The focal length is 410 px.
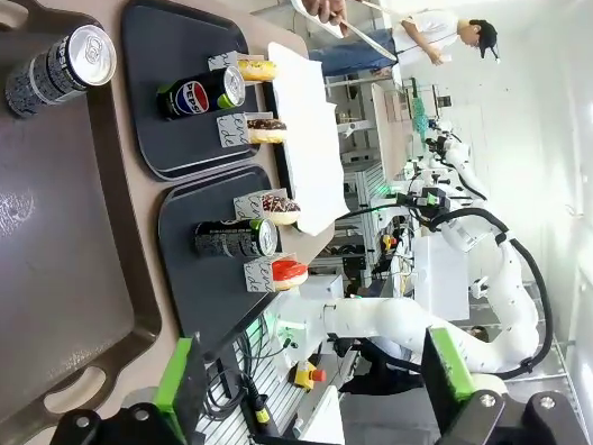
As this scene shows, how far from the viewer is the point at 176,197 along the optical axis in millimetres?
551

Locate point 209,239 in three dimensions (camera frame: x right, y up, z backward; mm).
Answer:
(-121, -24, -558)

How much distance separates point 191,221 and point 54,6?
0.35m

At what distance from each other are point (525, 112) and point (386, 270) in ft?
10.60

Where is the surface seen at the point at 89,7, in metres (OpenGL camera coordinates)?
(-0.250, 0.256, -0.396)

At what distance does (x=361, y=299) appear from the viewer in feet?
3.65

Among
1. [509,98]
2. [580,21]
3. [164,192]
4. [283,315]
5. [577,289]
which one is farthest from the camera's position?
[509,98]

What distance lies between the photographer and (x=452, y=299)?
2.77 metres

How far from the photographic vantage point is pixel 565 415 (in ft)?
0.22

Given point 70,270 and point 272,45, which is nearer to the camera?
point 70,270

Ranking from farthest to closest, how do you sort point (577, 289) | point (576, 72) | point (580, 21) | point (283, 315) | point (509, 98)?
point (509, 98) → point (577, 289) → point (576, 72) → point (580, 21) → point (283, 315)

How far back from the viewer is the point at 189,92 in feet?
1.57

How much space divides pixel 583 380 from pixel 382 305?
380.4 cm

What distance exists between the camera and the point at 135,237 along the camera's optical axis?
43.9 cm

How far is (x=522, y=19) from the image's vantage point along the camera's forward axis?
401.9 cm

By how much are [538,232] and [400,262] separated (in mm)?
3084

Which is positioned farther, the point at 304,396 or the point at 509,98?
the point at 509,98

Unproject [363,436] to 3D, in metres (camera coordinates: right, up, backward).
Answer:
(0.610, -1.976, -3.373)

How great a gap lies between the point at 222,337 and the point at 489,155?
5.08 m

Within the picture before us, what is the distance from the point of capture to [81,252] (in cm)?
39.1

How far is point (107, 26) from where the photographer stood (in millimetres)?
426

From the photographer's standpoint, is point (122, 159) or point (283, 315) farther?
point (283, 315)

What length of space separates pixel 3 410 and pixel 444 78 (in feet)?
17.80
